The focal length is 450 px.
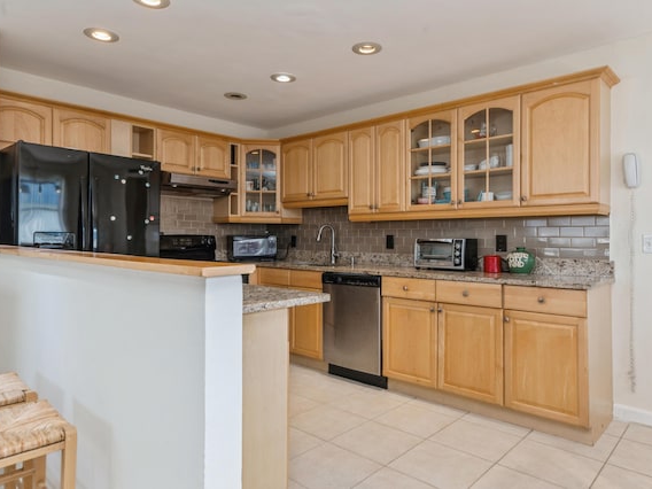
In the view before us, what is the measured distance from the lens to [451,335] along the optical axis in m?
2.99

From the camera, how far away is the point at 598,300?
2.62 meters

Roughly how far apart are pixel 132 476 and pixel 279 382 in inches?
22.2

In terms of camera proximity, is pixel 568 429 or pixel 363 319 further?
pixel 363 319

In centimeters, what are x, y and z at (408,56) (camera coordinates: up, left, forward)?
(128, -56, 308)

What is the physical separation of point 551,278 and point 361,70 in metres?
1.96

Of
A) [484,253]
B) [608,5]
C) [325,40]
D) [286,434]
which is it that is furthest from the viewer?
[484,253]

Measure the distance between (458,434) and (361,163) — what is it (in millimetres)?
2245

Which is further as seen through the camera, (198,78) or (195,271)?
(198,78)

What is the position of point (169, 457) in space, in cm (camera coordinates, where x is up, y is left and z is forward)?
(-60, 44, 129)

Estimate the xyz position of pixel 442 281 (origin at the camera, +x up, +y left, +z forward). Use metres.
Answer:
(-0.25, -0.78, 3.03)

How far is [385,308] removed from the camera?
336cm

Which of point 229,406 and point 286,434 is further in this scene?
point 286,434

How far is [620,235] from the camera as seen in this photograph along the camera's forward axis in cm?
283

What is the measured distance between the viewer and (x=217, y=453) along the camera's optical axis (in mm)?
1196

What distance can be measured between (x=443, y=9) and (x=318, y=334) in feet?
8.34

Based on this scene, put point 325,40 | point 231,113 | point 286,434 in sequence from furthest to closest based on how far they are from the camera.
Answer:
point 231,113
point 325,40
point 286,434

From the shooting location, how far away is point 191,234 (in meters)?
4.48

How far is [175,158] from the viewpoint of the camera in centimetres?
410

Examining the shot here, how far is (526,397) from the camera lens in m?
2.66

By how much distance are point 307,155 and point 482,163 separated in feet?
5.81

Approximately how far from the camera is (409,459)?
7.63 feet

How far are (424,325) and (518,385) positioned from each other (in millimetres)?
704
